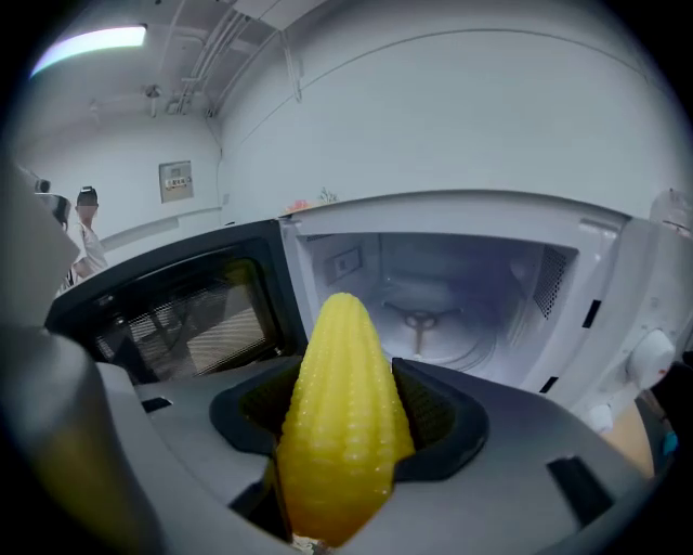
distance from camera to point (214, 341) (inches) = 6.7
point (434, 333) distance to camera (inches) = 9.8
sensor-to-point (352, 226) distance (inches) = 5.9
distance camera to point (373, 242) (inches) = 15.8
